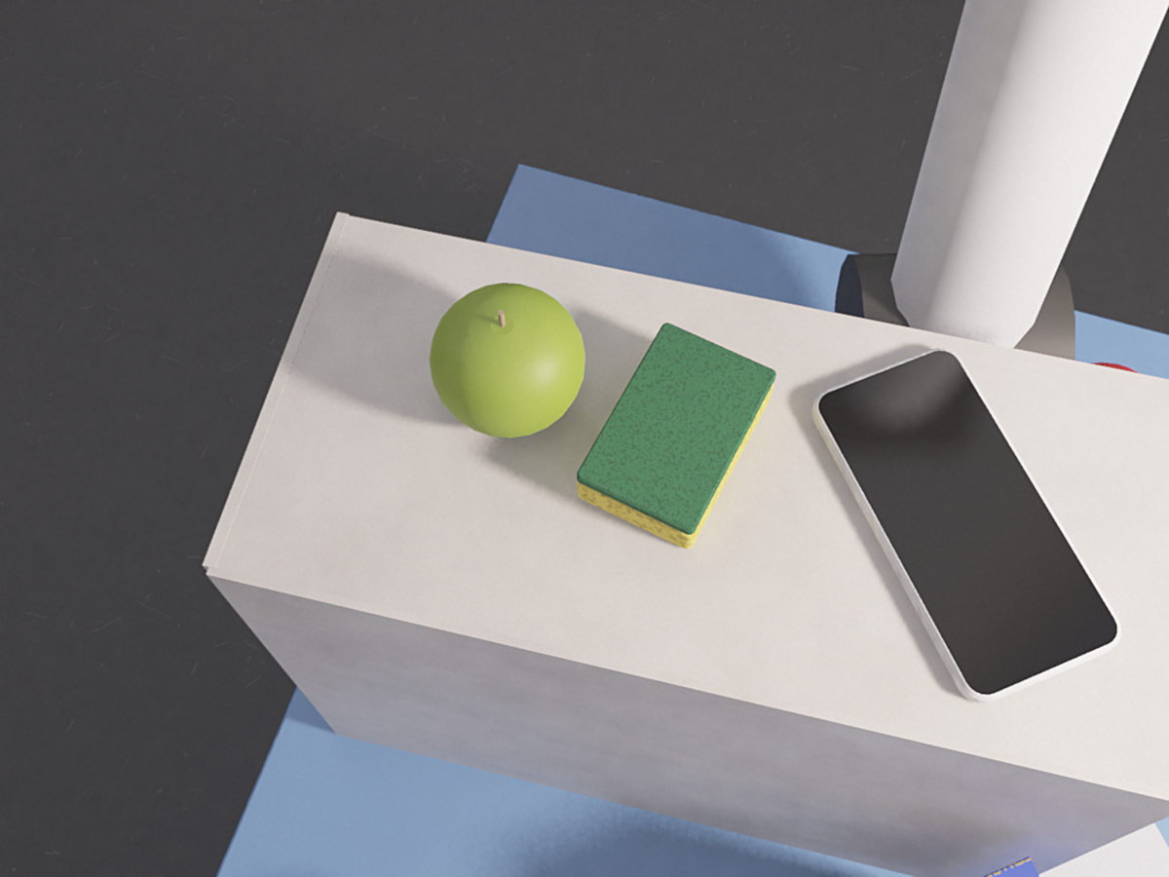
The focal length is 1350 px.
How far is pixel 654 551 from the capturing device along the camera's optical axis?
59.7cm

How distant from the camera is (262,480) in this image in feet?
2.017

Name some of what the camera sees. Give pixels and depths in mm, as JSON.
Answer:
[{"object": "sponge", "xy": [675, 435], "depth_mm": 594}]

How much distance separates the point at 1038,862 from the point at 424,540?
1.236ft

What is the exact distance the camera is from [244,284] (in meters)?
1.874

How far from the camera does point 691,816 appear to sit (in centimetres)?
83.8

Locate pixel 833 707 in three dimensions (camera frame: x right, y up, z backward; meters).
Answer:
(0.104, -0.113, -0.567)

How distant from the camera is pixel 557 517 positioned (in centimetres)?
60.5

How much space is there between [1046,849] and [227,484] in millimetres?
1279

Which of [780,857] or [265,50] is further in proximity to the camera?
[265,50]

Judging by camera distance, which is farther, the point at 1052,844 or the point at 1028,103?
the point at 1052,844

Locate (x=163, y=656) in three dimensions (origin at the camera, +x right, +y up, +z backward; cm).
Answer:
(-51.4, -26.6, -165.2)

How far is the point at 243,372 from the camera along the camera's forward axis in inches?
71.48

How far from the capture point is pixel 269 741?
5.270 ft

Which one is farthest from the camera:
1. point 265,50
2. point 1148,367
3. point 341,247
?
point 265,50

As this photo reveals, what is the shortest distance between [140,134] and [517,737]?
150.8 cm

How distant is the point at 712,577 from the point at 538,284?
0.555ft

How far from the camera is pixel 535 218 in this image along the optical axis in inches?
41.30
